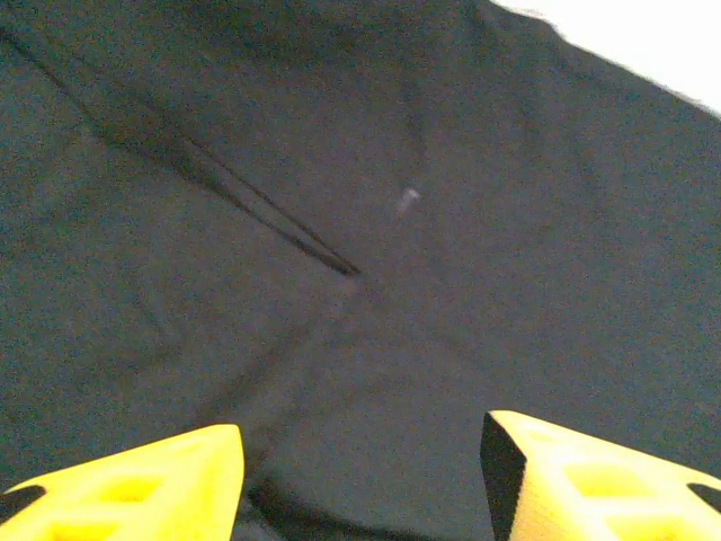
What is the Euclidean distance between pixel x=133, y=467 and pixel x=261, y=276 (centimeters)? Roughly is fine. 12 centimeters
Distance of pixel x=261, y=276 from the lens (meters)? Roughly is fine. 0.19 meters
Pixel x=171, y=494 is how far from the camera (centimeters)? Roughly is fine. 6 centimeters
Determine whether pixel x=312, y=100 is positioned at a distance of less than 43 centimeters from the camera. yep
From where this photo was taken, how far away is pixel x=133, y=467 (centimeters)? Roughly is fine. 7 centimeters
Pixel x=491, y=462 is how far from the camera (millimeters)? 84 millimeters
